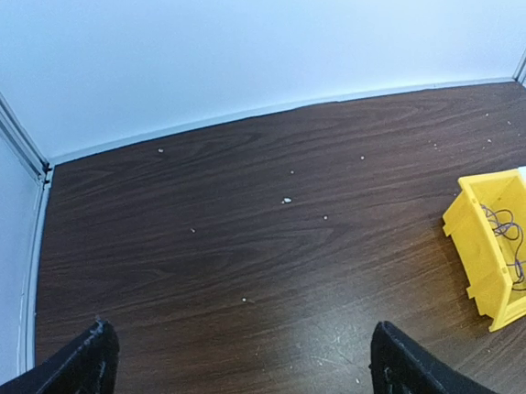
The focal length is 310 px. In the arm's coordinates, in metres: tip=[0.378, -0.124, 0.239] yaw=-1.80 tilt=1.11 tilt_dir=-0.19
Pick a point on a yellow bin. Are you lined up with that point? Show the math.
Yellow bin: pixel (486, 254)
Spot straight below the gripper: (262, 378)
Error right in the image ≈ 0.258 m
Error up in the image ≈ 0.089 m
Image right, in the arm's axes = (cos(yaw), sin(yaw)) = (cos(-1.80), sin(-1.80)) = (-0.227, -0.974)
Image up, in the arm's axes = (-sin(yaw), cos(yaw)) = (0.974, -0.227)
Move = error right * image right + error up * image up = 0.258 * (-0.227, -0.974) + 0.089 * (0.974, -0.227) = (0.028, -0.271) m
Target = tip + move = (0.378, -0.124) + (0.028, -0.271) = (0.406, -0.395) m
Distance to move = sqrt(0.028^2 + (-0.271)^2) = 0.272 m
Lined up (within 0.02 m)? 0.272 >= 0.02, so no
